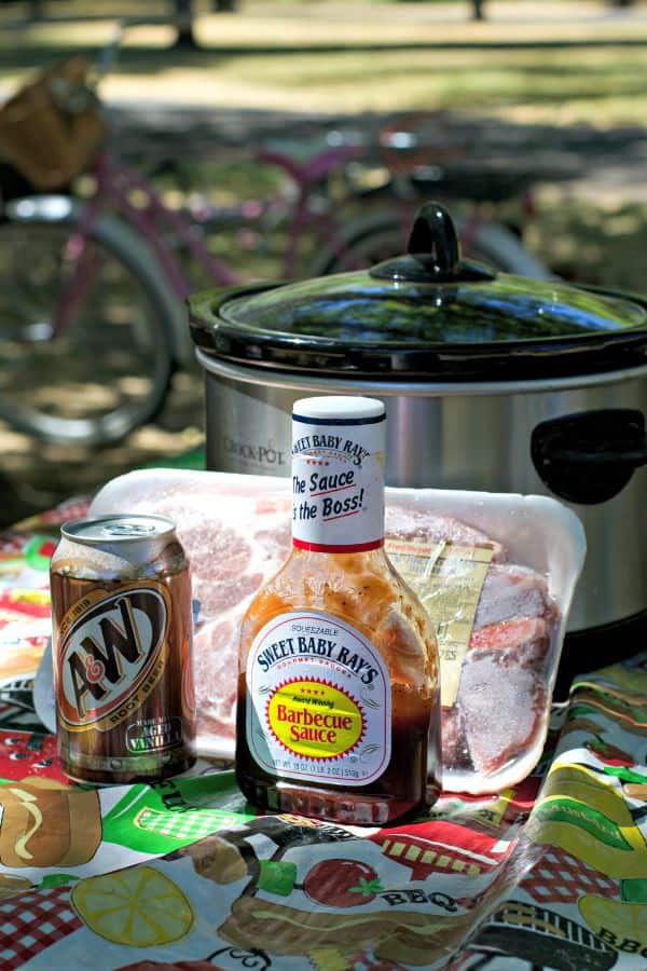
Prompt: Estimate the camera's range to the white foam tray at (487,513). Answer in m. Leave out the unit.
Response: 1.055

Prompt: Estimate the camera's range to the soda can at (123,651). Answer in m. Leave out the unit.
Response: 0.963

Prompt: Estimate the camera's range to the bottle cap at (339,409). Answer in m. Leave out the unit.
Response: 0.914

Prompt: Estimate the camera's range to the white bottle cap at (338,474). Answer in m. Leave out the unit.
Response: 0.910

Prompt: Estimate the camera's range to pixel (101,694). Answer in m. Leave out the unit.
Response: 0.966

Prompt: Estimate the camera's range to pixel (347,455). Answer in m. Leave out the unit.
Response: 0.912

